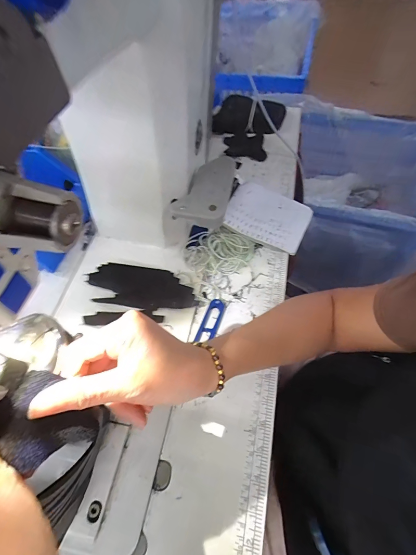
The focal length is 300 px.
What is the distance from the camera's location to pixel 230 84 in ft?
3.989

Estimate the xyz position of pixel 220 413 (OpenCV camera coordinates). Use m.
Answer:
(0.014, 0.154, 0.342)

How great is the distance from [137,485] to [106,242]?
0.313 m

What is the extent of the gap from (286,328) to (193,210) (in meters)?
0.178

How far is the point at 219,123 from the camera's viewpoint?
612mm

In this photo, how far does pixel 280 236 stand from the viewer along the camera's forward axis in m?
0.458

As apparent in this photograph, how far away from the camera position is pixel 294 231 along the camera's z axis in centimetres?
46.3

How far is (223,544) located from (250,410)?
0.121 metres

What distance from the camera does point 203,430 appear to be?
335 millimetres

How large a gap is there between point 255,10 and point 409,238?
1.673m

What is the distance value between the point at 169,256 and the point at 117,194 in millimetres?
113

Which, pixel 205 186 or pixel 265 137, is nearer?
pixel 205 186

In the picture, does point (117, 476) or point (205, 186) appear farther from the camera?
point (205, 186)

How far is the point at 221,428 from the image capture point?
1.098 feet

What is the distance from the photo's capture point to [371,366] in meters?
0.325

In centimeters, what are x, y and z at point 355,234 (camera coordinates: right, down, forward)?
(34.1, -10.0, 69.4)

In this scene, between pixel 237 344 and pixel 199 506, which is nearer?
pixel 237 344

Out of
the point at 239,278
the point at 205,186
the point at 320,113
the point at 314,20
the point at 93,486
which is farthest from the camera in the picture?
the point at 314,20

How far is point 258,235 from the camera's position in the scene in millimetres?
458

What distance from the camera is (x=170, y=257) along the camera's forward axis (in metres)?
0.445

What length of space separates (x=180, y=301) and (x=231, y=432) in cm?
16.9

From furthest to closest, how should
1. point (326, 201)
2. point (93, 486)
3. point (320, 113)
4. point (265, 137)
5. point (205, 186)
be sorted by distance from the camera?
point (320, 113), point (326, 201), point (265, 137), point (205, 186), point (93, 486)

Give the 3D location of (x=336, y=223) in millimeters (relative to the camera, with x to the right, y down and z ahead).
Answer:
(298, -125, 700)
